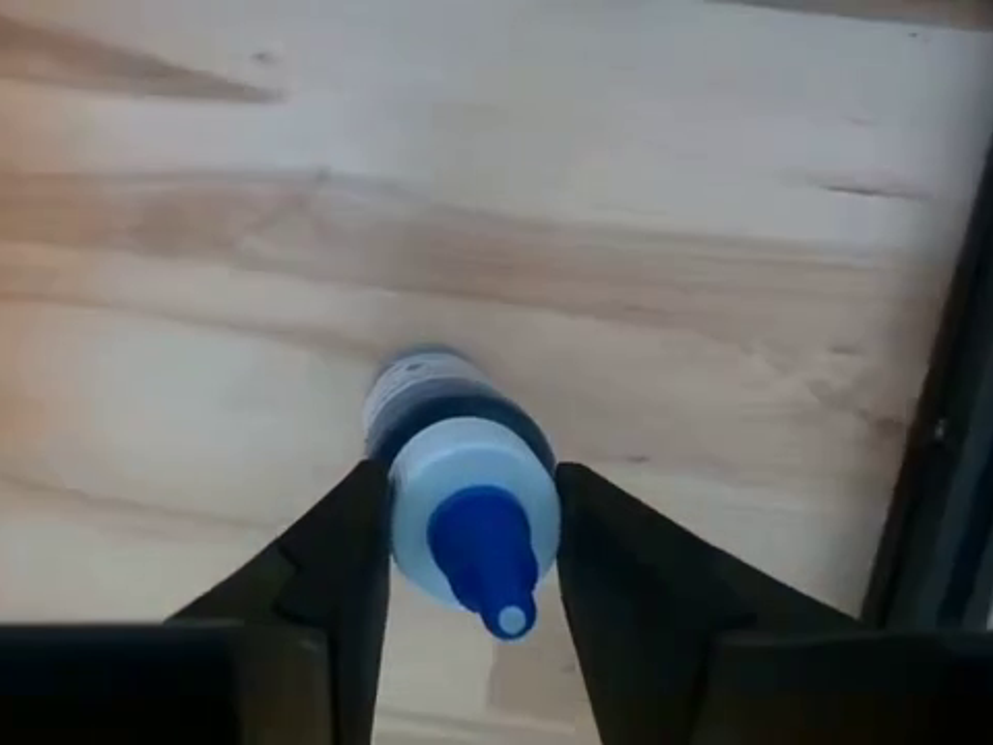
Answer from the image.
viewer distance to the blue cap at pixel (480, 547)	8.7 centimeters
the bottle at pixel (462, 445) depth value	9.9 centimeters
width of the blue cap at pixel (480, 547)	1.2 centimeters
